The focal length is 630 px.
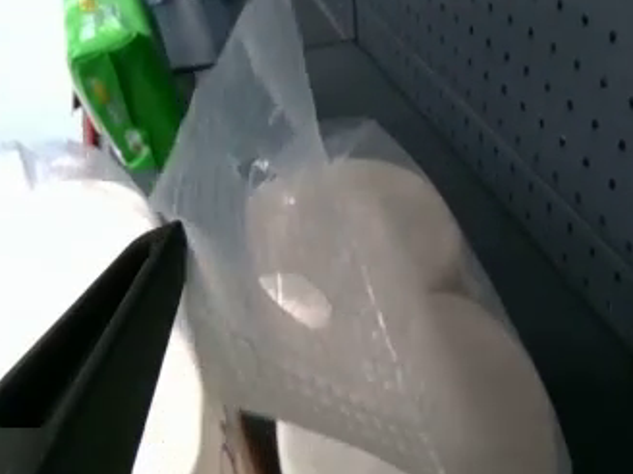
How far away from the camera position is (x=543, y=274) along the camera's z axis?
0.404 m

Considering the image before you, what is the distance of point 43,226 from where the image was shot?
0.748 feet

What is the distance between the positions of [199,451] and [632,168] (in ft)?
0.887

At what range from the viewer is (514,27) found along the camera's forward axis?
1.374 feet

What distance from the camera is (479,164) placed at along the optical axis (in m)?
0.487

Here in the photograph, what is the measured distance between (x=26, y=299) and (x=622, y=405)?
0.287m

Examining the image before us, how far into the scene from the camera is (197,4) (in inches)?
33.18

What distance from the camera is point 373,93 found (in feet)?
2.101

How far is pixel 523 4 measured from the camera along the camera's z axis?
0.403 metres

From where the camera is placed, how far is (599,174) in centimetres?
35.2

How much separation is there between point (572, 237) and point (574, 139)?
5.9cm

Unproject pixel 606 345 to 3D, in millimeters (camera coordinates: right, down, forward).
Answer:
(166, 63, 355)

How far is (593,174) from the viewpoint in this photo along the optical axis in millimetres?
357

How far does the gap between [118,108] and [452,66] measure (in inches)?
10.38

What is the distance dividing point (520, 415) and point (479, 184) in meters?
0.337

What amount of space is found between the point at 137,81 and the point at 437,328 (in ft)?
1.316

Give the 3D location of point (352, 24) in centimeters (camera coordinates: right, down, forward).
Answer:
(3.9, -23.4, 72.1)

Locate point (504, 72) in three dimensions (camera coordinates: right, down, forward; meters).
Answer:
(0.128, -0.112, 0.436)
